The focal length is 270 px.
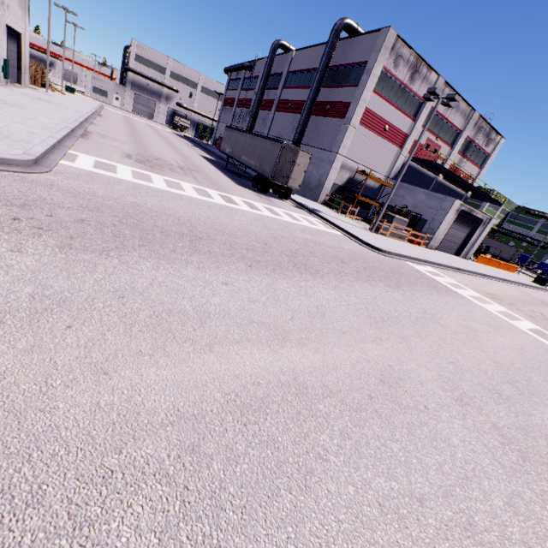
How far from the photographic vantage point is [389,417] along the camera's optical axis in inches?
163

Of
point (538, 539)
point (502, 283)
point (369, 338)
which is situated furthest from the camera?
point (502, 283)

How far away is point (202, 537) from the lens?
217cm

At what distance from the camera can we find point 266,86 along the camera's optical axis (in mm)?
37688

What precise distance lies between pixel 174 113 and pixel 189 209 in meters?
79.5

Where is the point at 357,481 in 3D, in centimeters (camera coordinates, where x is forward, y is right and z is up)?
(304, 93, -230)

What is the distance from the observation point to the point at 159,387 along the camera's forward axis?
3211mm

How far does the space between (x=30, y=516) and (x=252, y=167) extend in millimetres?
24075

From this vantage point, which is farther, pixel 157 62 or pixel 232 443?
pixel 157 62

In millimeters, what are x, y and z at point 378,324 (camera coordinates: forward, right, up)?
(7055, 2679, -1290)

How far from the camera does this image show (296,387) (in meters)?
4.00

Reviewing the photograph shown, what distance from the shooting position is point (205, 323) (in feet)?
15.0

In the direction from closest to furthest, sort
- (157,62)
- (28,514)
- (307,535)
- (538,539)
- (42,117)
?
(28,514), (307,535), (538,539), (42,117), (157,62)

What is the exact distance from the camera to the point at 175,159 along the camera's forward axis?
21.3m

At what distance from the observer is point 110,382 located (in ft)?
10.0

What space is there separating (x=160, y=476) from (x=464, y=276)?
23.7 meters

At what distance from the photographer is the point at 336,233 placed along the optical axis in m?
17.2

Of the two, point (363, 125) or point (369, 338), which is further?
point (363, 125)

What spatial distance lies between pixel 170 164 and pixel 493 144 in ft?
133

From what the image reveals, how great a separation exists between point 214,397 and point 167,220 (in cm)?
644

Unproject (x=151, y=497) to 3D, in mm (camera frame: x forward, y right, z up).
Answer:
(2277, -1021, -1854)

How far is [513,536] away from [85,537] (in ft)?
14.4

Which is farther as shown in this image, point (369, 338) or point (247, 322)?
point (369, 338)
